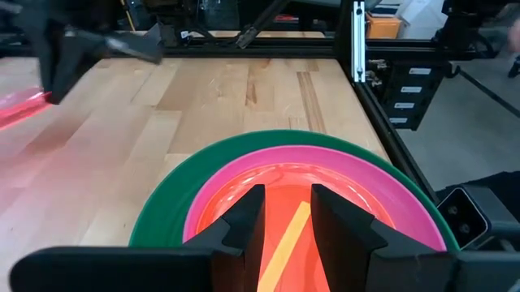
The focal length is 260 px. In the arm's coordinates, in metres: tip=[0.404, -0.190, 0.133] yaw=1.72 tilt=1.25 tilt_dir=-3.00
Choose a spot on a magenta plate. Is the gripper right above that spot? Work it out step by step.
Magenta plate: at (194, 213)
Going straight down, the gripper lands: below the image
Error right in the image ≈ -0.062 m
Error up in the image ≈ 0.062 m
Image right, in the arm's axes = (cos(yaw), sin(yaw)) = (cos(1.72), sin(1.72)) = (-0.149, 0.989)
Image up, in the arm's axes = (-sin(yaw), cos(yaw)) = (-0.989, -0.149)
Move = error right * image right + error up * image up = -0.062 * (-0.149, 0.989) + 0.062 * (-0.989, -0.149) = (-0.052, -0.071) m
New position = tip + move = (0.404, -0.190) + (-0.052, -0.071) = (0.352, -0.261) m
Distance to move = sqrt((-0.052)^2 + (-0.071)^2) = 0.088 m
Lined up (within 0.02 m)? 0.088 >= 0.02, so no
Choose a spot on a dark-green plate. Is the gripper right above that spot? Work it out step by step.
Dark-green plate: at (175, 206)
Going straight down, the gripper lands: below the image
Error right in the image ≈ -0.084 m
Error up in the image ≈ 0.078 m
Image right, in the arm's axes = (cos(yaw), sin(yaw)) = (cos(1.72), sin(1.72)) = (-0.149, 0.989)
Image up, in the arm's axes = (-sin(yaw), cos(yaw)) = (-0.989, -0.149)
Move = error right * image right + error up * image up = -0.084 * (-0.149, 0.989) + 0.078 * (-0.989, -0.149) = (-0.065, -0.095) m
New position = tip + move = (0.404, -0.190) + (-0.065, -0.095) = (0.339, -0.285) m
Distance to move = sqrt((-0.065)^2 + (-0.095)^2) = 0.115 m
Lined up (within 0.02 m)? 0.115 >= 0.02, so no
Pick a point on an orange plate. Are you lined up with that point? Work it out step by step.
Orange plate: at (279, 202)
Going straight down, the gripper lands: below the image
Error right in the image ≈ 0.010 m
Error up in the image ≈ 0.089 m
Image right, in the arm's axes = (cos(yaw), sin(yaw)) = (cos(1.72), sin(1.72)) = (-0.149, 0.989)
Image up, in the arm's axes = (-sin(yaw), cos(yaw)) = (-0.989, -0.149)
Move = error right * image right + error up * image up = 0.010 * (-0.149, 0.989) + 0.089 * (-0.989, -0.149) = (-0.090, -0.003) m
New position = tip + move = (0.404, -0.190) + (-0.090, -0.003) = (0.314, -0.193) m
Distance to move = sqrt((-0.090)^2 + (-0.003)^2) = 0.090 m
Lined up (within 0.02 m)? 0.090 >= 0.02, so no
